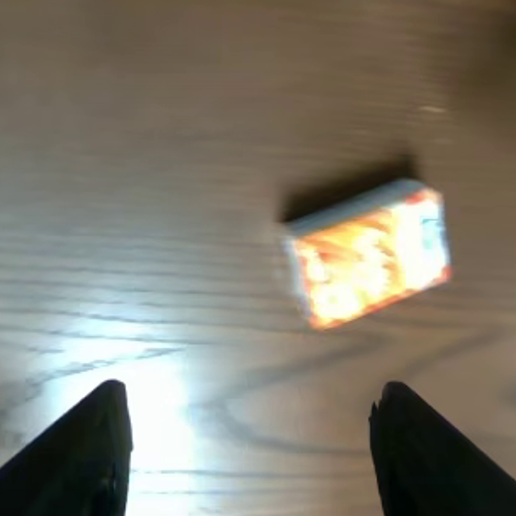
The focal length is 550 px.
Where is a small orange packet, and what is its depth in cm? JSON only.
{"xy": [369, 255], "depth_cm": 26.1}
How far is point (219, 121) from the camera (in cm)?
25.8
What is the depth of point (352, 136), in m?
0.277
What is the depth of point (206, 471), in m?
0.304
